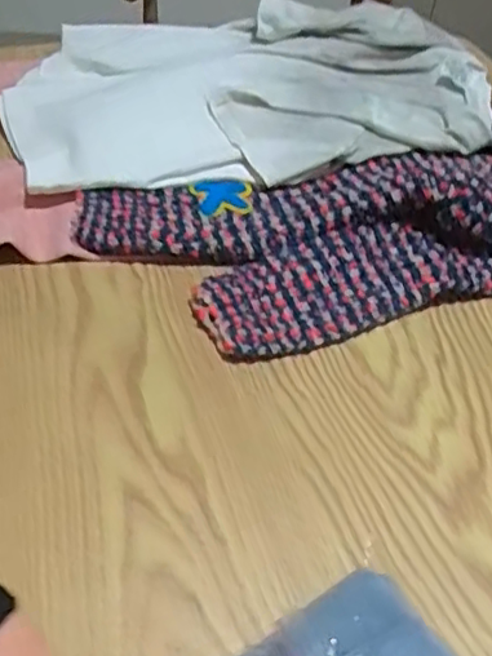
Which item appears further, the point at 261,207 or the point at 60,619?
the point at 261,207

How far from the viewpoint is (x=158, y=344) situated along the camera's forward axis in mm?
469

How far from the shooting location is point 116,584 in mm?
354

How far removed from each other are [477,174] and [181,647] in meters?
0.386

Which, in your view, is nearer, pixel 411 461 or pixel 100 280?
pixel 411 461

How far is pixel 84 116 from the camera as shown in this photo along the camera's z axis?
63.7 cm

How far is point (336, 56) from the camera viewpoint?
698mm

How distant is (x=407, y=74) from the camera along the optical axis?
73.2cm

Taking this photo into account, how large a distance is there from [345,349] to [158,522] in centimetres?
17.2

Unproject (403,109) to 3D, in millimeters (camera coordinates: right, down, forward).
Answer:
(137, -190, 632)

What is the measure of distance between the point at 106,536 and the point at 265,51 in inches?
20.61

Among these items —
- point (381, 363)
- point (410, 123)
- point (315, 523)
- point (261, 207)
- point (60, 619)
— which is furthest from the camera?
point (410, 123)

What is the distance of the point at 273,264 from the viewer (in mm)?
509

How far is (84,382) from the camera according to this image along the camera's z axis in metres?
0.440

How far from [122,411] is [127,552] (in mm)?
89

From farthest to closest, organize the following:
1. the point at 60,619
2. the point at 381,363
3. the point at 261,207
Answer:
the point at 261,207
the point at 381,363
the point at 60,619

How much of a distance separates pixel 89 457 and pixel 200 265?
0.568 feet

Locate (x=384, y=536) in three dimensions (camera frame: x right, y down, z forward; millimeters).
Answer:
(72, 109, 381)

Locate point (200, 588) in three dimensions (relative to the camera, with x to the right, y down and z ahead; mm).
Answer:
(-22, 126, 355)

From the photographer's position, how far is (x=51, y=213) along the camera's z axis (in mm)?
549

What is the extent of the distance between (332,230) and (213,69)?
9.00 inches

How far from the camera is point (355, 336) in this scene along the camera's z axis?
0.484m

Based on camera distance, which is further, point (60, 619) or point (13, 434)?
point (13, 434)
